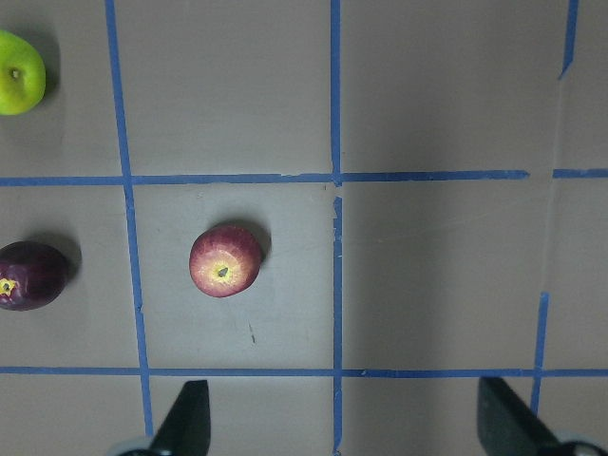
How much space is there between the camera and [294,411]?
21.69 inches

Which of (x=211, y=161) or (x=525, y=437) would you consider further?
(x=211, y=161)

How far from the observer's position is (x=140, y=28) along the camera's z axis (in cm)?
47.1

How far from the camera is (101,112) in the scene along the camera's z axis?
490 mm

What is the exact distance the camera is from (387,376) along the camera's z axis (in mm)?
536

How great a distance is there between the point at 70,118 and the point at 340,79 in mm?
303

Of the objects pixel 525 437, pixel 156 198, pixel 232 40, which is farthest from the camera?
pixel 156 198

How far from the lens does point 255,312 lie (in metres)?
0.528

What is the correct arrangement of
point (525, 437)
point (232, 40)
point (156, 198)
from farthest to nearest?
1. point (156, 198)
2. point (232, 40)
3. point (525, 437)

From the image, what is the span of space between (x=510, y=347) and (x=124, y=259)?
1.539 ft

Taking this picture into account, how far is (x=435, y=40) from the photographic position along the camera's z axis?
461mm

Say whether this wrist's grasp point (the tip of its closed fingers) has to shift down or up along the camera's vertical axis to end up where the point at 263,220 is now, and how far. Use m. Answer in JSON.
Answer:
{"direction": "up", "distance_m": 0.068}

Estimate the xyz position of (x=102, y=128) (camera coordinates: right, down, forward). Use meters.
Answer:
(-0.229, -0.113, 0.493)

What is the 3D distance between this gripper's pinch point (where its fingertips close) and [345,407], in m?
0.421

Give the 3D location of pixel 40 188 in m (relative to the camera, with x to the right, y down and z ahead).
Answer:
(-0.309, -0.048, 0.510)

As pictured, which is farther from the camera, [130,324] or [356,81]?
[130,324]

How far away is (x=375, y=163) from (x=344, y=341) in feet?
0.702

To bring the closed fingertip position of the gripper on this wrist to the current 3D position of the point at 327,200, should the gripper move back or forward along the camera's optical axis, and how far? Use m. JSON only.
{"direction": "forward", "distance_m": 0.338}

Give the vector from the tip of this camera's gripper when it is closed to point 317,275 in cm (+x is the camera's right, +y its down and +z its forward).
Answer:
(0.1, -0.4, 35.6)

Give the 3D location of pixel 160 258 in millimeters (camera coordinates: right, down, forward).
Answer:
(-173, 34, 520)

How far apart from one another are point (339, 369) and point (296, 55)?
0.365 metres

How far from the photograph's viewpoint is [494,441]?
13.2 centimetres

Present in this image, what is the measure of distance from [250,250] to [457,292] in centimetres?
24.5

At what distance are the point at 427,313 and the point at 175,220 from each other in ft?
1.030

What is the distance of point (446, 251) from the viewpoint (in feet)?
1.652

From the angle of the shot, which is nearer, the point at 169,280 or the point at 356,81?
the point at 356,81

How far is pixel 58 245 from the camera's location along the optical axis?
52.3cm
